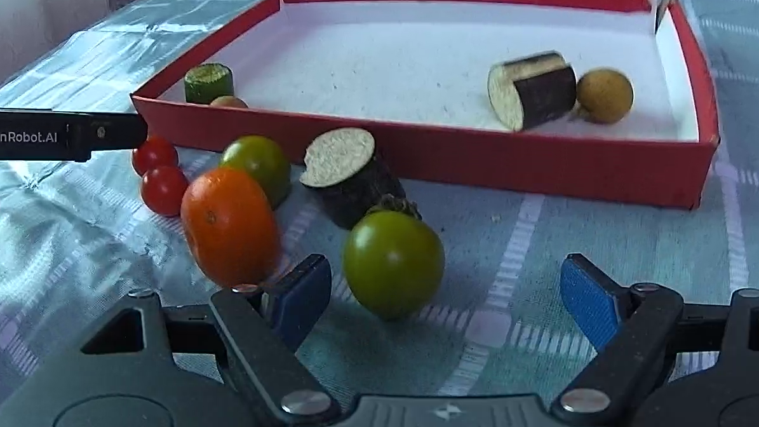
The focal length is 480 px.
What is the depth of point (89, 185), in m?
0.228
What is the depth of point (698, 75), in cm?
21.8
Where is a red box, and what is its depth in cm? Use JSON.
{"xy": [396, 62], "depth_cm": 31.0}
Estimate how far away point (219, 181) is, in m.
0.158
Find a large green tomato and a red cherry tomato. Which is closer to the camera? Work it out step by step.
Large green tomato: pixel (393, 257), depth ≈ 14.2 cm
Red cherry tomato: pixel (164, 185), depth ≈ 19.7 cm
Depths: 14.2 < 19.7
Answer: large green tomato
